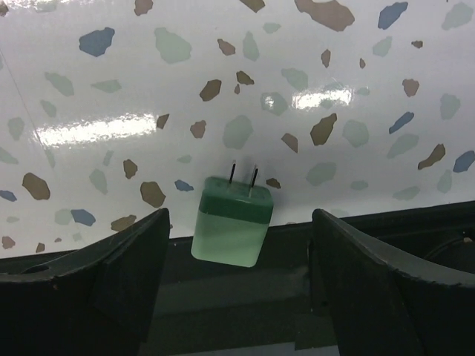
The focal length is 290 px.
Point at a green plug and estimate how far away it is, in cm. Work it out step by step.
Pixel: (234, 213)
Opposite edges: (224, 262), (241, 182)
Apparent size = √((241 - 224)² + (262 - 182)²) = 82 px
True size ≈ 4.9 cm
Distance = focal length × true size / apparent size = 290 × 4.9 / 82 = 17.3 cm
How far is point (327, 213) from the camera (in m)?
0.136
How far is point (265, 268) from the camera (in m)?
0.208
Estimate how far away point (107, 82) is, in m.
0.153
